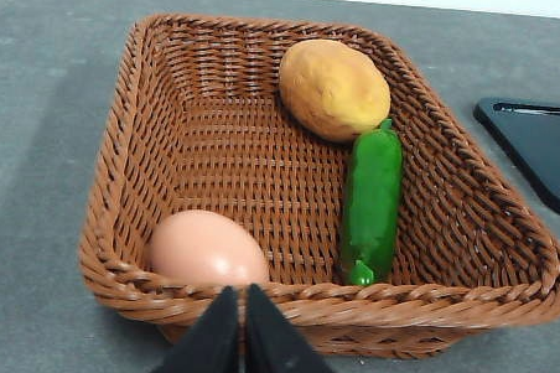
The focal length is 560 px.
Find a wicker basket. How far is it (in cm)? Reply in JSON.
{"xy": [201, 135], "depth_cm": 39.3}
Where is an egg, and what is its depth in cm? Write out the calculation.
Location: (198, 245)
Opposite edges: (150, 245), (260, 248)
Size in pixels = sqrt((260 - 150)**2 + (248 - 245)**2) = 110 px
True size ~ 4.9 cm
Distance = focal length * true size / size in pixels = 560 * 4.9 / 110 = 24.9 cm
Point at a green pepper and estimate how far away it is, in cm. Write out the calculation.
Location: (372, 193)
Opposite edges: (343, 199), (397, 204)
Size in pixels = sqrt((397 - 343)**2 + (204 - 199)**2) = 54 px
True size ~ 2.9 cm
Distance = focal length * true size / size in pixels = 560 * 2.9 / 54 = 30.1 cm
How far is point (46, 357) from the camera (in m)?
0.241
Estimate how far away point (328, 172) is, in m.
0.367
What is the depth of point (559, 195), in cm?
37.7
